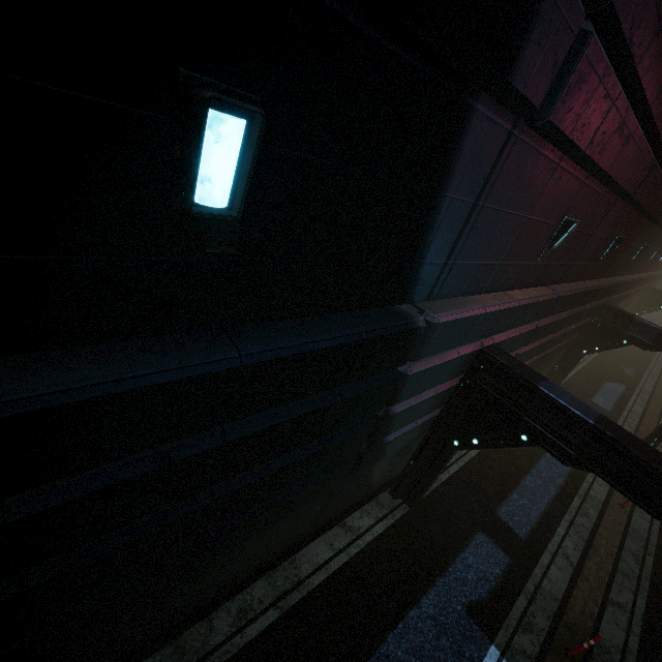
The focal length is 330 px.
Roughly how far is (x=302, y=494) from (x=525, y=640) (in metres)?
6.30

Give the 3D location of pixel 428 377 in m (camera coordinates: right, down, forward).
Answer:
(1.68, 0.79, 5.68)

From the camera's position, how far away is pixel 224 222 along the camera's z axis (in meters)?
2.12

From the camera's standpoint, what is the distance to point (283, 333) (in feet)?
10.1

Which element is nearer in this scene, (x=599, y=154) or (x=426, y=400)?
(x=599, y=154)

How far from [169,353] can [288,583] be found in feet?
21.0

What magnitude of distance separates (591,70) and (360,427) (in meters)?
5.00

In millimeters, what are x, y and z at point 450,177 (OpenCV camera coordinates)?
(1187, -1526, 3289)

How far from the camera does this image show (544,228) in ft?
18.6

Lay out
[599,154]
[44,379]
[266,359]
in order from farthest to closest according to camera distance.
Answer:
[599,154] > [266,359] > [44,379]

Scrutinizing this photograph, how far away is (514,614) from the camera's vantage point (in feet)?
24.1

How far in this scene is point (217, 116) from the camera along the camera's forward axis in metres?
1.63

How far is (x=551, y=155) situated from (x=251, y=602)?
873cm

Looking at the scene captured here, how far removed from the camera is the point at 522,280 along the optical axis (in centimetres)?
655

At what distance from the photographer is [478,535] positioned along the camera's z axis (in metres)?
8.73

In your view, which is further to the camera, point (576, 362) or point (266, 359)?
point (576, 362)

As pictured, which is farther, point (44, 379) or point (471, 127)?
point (471, 127)

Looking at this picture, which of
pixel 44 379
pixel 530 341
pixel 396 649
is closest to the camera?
pixel 44 379

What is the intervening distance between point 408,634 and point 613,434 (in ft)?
17.5

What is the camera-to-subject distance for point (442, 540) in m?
8.30

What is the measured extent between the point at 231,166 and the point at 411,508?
9.29 metres

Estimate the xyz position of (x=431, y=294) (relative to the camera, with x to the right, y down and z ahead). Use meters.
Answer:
(1.37, -0.50, 4.48)

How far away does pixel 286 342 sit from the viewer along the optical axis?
2963 millimetres
